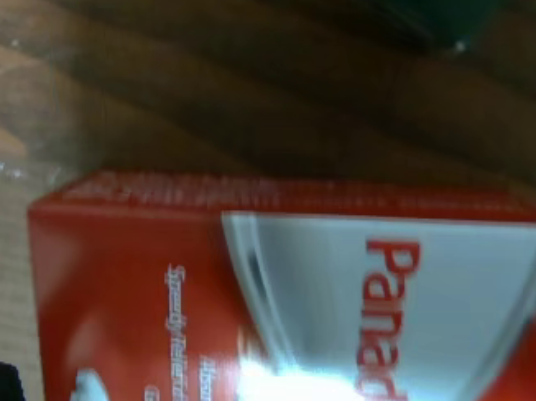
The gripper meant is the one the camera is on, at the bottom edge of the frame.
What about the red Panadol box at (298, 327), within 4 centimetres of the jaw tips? Yes.
